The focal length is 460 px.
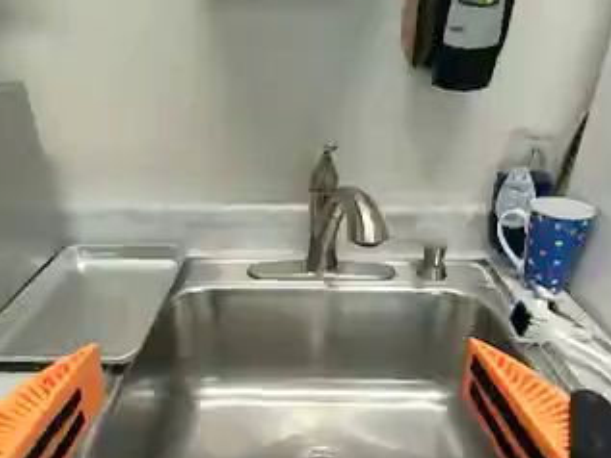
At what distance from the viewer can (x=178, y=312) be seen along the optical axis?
0.748 m

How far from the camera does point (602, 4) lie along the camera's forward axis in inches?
29.38

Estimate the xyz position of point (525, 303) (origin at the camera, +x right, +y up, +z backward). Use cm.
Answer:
(31.7, -10.9, -67.8)

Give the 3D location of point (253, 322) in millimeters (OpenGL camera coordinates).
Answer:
(-93, -166, -796)

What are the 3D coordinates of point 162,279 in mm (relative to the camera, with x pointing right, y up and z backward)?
(-252, -91, -791)

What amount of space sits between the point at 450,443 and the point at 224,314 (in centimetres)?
42.7

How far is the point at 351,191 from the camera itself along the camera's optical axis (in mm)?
609

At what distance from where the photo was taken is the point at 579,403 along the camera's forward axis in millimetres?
132

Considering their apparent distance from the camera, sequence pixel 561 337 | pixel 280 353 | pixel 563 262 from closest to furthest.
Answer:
pixel 561 337 → pixel 563 262 → pixel 280 353

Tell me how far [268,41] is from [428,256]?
0.450 m

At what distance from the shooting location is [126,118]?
802 millimetres

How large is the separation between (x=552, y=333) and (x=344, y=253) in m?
0.367

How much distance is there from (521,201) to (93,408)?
2.530ft

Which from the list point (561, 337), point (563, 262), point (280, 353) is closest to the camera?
point (561, 337)

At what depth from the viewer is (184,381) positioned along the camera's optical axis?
0.776 meters

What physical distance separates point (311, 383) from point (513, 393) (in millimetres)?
717

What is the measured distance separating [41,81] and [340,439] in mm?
790

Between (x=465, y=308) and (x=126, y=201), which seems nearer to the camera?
(x=465, y=308)

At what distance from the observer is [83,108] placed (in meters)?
0.792

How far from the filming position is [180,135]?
81.8cm

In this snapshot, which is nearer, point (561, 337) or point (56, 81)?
point (561, 337)

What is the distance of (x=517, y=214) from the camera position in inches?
31.35
